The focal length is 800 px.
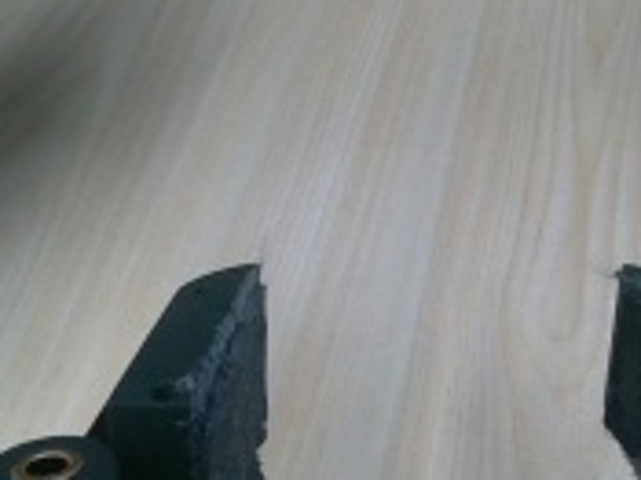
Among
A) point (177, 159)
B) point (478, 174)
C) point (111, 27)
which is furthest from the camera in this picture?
point (111, 27)

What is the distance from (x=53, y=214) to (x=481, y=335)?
0.134 meters

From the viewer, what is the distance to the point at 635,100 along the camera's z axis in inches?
9.29

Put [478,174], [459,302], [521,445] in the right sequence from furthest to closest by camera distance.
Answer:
[478,174] > [459,302] > [521,445]

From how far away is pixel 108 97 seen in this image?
27.8 cm

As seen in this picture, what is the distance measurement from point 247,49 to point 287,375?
0.133 meters

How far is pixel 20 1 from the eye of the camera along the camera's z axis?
0.327m

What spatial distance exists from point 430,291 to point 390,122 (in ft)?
0.217

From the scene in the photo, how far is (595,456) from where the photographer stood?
16.8 cm

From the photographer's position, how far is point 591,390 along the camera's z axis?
0.178m

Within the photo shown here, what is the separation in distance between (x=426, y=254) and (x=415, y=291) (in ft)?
0.040

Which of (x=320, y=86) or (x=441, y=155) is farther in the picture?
(x=320, y=86)

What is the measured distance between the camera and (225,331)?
0.287 ft

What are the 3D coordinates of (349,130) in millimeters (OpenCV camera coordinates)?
(10, -34, 248)

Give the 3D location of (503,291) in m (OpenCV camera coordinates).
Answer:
(0.047, 0.013, 0.200)

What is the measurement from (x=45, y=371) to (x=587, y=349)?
136 mm

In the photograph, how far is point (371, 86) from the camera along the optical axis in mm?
260

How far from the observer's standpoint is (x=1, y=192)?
10.05 inches

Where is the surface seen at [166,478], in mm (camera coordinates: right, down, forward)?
(-14, 22, 74)

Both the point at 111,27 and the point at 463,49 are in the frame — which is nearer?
the point at 463,49

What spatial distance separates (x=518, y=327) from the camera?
192 millimetres

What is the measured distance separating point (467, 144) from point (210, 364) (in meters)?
0.170

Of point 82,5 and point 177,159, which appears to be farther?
point 82,5
